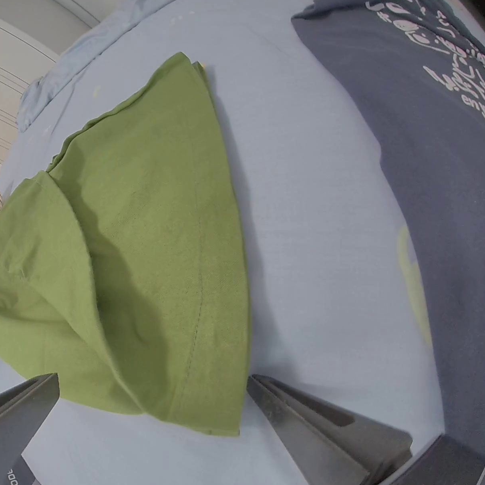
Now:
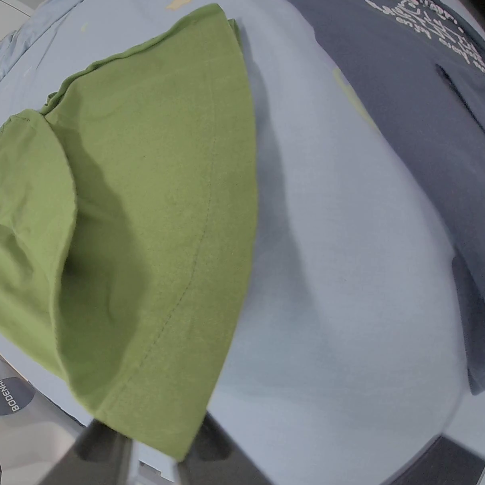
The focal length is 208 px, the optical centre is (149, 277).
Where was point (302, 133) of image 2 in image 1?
[332, 361]
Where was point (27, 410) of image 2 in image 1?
out of view
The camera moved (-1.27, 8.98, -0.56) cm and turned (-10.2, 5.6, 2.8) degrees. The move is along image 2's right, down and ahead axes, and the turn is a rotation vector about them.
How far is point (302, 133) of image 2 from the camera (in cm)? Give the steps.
Match in image 1: (332, 361)
Lens distortion: too large to triangulate
Depth ≈ 7.7 cm
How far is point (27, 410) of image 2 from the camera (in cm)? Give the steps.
Match in image 1: out of view, so can't triangulate
Depth ≈ 19.7 cm
